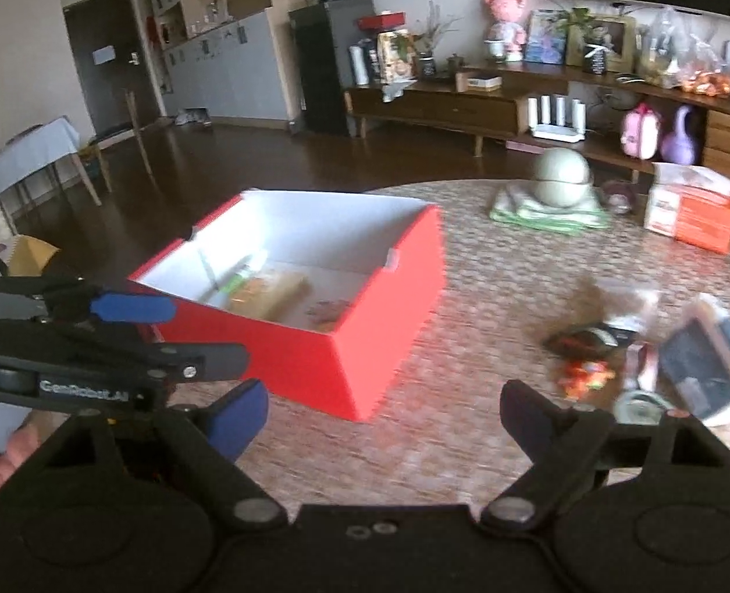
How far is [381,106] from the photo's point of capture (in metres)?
2.264

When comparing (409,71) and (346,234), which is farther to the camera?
(409,71)

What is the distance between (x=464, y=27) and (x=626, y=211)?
6.243ft

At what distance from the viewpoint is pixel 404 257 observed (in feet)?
1.244

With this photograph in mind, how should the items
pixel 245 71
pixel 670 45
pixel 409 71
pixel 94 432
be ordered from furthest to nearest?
pixel 245 71 → pixel 409 71 → pixel 670 45 → pixel 94 432

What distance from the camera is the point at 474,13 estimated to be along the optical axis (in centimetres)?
184.4

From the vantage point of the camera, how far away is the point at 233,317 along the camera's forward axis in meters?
0.334

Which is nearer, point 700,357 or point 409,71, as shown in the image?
point 700,357

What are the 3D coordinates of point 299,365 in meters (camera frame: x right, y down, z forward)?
(-0.051, 0.054, 0.336)

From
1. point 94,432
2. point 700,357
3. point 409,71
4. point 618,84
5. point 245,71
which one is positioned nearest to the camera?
point 94,432

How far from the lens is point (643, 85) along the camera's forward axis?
1.219m

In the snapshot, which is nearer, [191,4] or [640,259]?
[640,259]

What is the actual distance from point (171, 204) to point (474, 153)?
174.1 centimetres

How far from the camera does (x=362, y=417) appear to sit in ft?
1.158

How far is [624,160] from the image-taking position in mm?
1443

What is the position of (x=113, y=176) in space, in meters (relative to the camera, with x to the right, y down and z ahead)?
(-2.244, -1.041, 3.283)

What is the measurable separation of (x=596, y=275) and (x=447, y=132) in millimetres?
2134

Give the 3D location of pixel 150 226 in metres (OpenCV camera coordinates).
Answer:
(-1.194, -0.380, 2.187)

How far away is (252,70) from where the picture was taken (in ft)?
9.784

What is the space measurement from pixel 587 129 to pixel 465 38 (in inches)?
32.42

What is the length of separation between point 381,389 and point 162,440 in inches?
12.16

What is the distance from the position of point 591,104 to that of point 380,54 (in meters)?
1.169

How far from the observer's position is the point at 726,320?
26.6 cm
